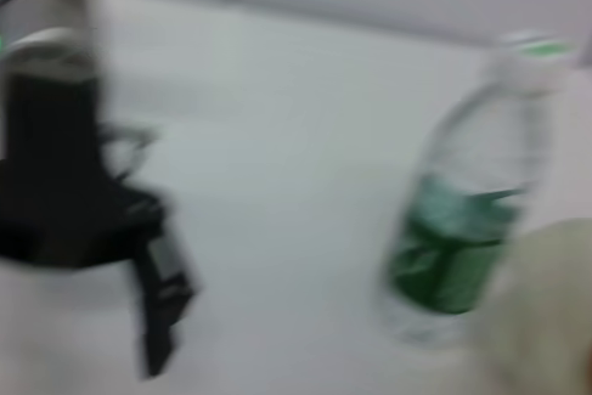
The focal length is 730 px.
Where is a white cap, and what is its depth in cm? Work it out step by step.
Pixel: (535, 58)
Edge pixels: (496, 50), (565, 73)
Size in the image = sqrt((565 - 496)^2 + (73 - 50)^2) = 73 px
Physical size: about 3.2 cm
Distance from the camera = focal length * physical size / size in the image = 730 * 3.2 / 73 = 32.0 cm
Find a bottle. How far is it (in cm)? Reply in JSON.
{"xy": [486, 158], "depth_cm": 36.1}
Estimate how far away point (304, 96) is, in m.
0.644
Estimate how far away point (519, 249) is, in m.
0.424
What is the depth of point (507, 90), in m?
0.349
